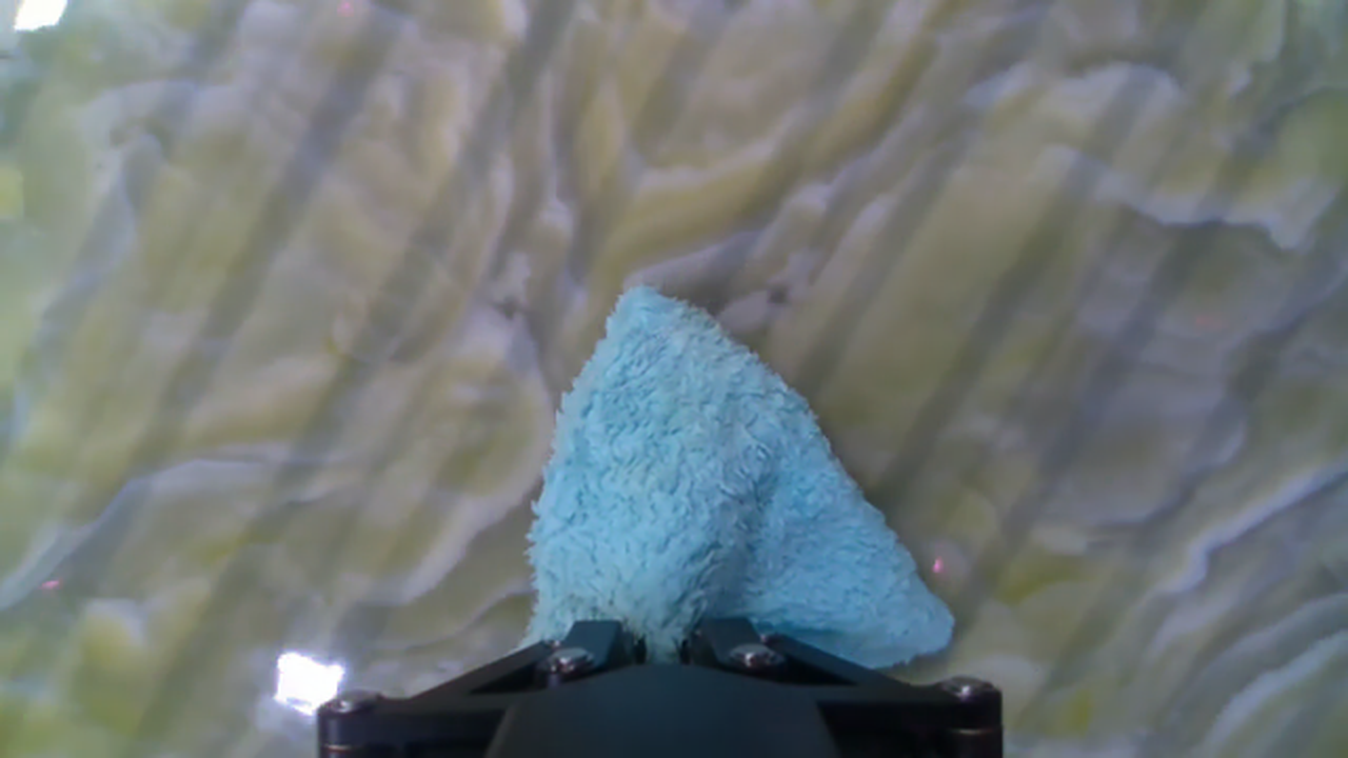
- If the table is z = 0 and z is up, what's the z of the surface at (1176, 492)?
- It's 0.0 in up.
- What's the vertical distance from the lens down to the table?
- It's 11.1 in up.
